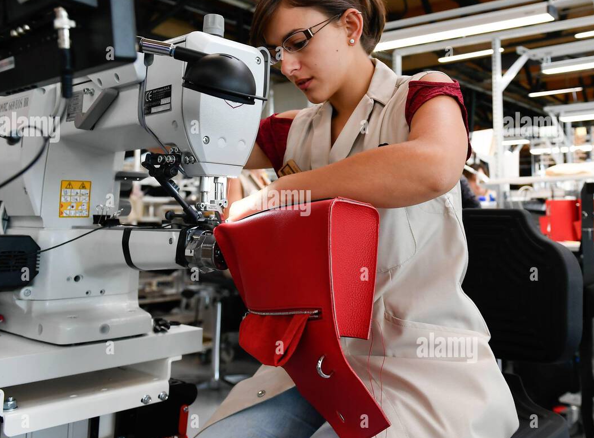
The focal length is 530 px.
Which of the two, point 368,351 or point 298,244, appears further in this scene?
point 368,351

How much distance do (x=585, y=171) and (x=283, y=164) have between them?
2.55 m

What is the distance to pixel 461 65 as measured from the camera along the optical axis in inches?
354

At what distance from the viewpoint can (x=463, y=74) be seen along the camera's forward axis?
9.42 metres

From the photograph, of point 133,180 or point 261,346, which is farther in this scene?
point 133,180

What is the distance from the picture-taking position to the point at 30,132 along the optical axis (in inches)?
44.1

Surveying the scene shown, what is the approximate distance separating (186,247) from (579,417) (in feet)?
9.70

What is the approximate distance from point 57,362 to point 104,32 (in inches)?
26.2

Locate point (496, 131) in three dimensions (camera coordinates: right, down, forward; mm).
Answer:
(1438, -633, 3884)

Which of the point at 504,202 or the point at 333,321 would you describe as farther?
the point at 504,202

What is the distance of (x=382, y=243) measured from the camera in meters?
0.96

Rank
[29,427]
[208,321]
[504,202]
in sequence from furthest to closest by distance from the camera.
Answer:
[208,321] → [504,202] → [29,427]

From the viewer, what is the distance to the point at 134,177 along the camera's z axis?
4.20 ft

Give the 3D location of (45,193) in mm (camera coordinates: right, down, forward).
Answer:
(-536, -55, 1114)

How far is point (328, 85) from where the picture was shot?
3.48ft

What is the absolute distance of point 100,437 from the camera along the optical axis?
1230 millimetres

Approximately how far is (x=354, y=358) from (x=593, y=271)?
6.60 ft

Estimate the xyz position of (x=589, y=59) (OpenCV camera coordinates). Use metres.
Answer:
(2.73, -1.49, 5.07)

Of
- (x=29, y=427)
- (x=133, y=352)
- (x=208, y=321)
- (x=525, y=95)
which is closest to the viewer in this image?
(x=29, y=427)

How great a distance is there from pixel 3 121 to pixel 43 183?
215 millimetres

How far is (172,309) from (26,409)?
4758 millimetres

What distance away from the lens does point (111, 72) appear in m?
1.01

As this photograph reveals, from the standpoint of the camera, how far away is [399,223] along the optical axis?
961 mm
